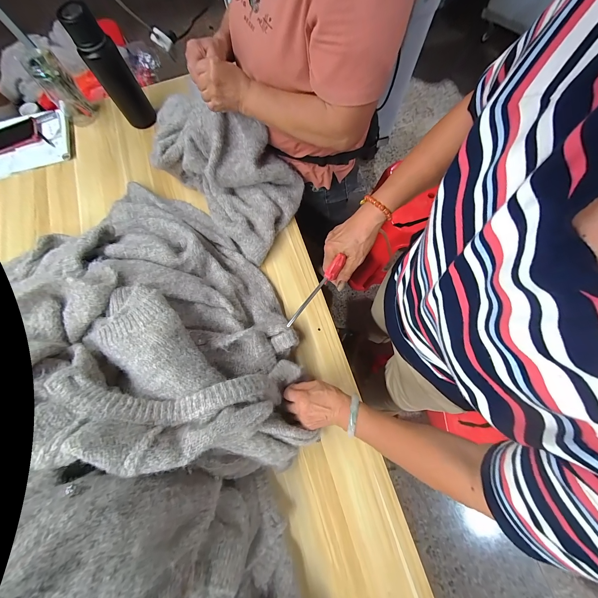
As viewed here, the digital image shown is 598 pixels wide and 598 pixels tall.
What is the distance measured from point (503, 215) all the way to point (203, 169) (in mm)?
600

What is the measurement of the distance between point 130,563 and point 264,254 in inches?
20.64

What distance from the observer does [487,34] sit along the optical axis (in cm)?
183.3

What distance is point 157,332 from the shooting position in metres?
0.401

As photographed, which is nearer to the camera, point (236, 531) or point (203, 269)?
point (236, 531)

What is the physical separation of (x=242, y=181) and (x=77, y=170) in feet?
1.636

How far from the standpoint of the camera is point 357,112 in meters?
0.427

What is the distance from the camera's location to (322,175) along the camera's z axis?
639 mm

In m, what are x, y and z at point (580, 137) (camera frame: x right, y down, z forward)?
(0.164, -0.094, 0.148)

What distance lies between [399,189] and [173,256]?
436mm

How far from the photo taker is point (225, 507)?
17.01 inches

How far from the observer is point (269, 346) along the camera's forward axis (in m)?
0.510

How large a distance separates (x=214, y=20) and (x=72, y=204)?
2075 mm

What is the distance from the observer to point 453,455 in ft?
1.059

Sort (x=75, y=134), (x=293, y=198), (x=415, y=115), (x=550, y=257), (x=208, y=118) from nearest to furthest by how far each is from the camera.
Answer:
(x=550, y=257) < (x=208, y=118) < (x=293, y=198) < (x=75, y=134) < (x=415, y=115)

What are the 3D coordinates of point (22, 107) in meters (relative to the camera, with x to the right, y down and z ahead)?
(-0.964, -0.668, 0.890)

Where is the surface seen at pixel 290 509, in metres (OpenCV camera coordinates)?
(-0.016, 0.404, 0.490)

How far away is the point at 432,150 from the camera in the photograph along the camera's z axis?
0.352 m

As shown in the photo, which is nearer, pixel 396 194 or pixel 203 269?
pixel 396 194

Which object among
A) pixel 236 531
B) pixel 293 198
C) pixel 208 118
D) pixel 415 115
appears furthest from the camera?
pixel 415 115

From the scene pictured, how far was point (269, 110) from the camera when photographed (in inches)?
18.59

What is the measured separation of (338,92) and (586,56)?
1.061ft

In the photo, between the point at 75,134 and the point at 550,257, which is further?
the point at 75,134
